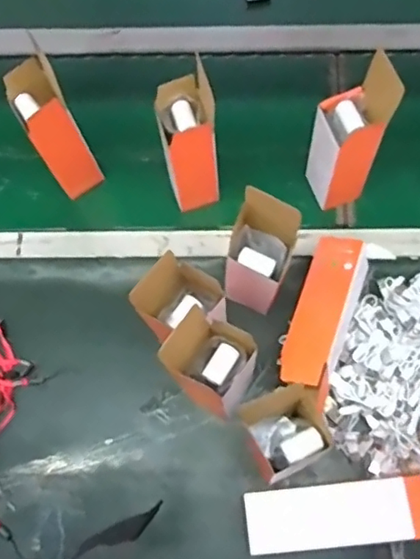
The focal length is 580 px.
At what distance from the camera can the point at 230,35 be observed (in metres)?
0.914

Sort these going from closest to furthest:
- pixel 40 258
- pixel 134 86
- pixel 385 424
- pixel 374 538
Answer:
1. pixel 374 538
2. pixel 385 424
3. pixel 40 258
4. pixel 134 86

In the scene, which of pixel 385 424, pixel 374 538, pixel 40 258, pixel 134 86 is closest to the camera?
pixel 374 538

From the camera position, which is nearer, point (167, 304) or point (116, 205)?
point (167, 304)

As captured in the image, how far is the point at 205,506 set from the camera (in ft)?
2.299

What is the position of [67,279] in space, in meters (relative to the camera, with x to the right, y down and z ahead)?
(-0.194, 0.000, 0.798)

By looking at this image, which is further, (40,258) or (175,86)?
(40,258)

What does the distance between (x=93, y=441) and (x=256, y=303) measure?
27.5 cm

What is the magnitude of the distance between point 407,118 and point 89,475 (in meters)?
0.634

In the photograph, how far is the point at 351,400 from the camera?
0.717m

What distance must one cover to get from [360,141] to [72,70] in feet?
1.588

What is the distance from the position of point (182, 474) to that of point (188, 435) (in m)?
0.047

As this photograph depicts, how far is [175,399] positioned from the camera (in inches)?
29.64

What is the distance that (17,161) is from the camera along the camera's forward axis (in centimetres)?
88.0

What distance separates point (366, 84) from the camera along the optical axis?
0.664m

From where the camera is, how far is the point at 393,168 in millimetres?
828

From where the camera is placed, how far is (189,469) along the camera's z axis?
716mm

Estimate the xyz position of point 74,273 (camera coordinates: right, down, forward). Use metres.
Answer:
(-0.185, -0.008, 0.798)

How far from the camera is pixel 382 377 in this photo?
713mm

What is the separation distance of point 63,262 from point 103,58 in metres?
0.340

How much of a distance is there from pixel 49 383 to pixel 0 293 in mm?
152

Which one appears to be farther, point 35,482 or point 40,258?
point 40,258

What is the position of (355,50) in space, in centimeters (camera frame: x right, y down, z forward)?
(22.6, -35.8, 89.9)
